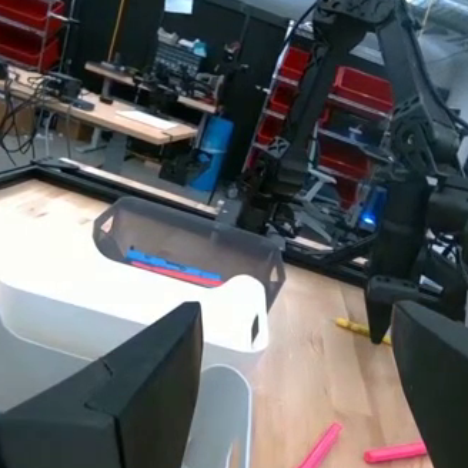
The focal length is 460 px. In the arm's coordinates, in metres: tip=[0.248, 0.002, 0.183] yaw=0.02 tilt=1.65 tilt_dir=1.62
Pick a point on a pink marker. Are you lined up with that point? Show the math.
Pink marker: pixel (377, 455)
Going straight down, the gripper lands: below the image
Error right in the image ~ 0.154 m
Error up in the image ~ 0.221 m
Image right, in the arm's axes = (cos(yaw), sin(yaw)) = (cos(0.02), sin(0.02)) = (1.000, 0.020)
Image up, in the arm's axes = (-sin(yaw), cos(yaw)) = (-0.020, 1.000)
Move = error right * image right + error up * image up = 0.154 * (1.000, 0.020) + 0.221 * (-0.020, 1.000) = (0.150, 0.224) m
Goal = tip + move = (0.248, 0.002) + (0.150, 0.224) = (0.398, 0.226) m
Length of the move = sqrt(0.150**2 + 0.224**2) = 0.270 m
Lined up (within 0.02 m)? 0.270 >= 0.02, so no
